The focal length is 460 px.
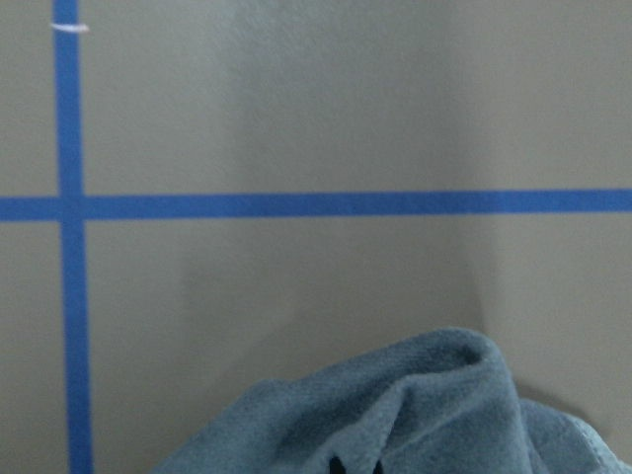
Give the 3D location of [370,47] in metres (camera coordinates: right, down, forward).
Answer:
(0.023, -0.080, 0.194)

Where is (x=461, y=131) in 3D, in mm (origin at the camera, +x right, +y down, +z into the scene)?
(62, -45, 197)

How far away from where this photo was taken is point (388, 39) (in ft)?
0.64

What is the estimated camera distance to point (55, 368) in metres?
0.19

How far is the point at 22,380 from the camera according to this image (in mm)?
189

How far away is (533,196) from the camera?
7.85 inches

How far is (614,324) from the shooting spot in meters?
0.20

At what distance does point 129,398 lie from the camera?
0.19 metres

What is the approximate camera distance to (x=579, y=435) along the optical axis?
0.18 metres

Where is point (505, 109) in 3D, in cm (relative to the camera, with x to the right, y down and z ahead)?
(8.2, -5.5, 19.8)

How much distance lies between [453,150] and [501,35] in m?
0.05

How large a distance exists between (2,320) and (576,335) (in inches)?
9.65

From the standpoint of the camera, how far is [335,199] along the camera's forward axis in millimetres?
195

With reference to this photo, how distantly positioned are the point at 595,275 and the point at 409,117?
108 millimetres

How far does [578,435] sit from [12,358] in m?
0.23

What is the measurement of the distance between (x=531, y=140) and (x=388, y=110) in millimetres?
64

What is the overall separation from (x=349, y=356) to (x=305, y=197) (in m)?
0.07

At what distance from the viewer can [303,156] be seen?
193 millimetres
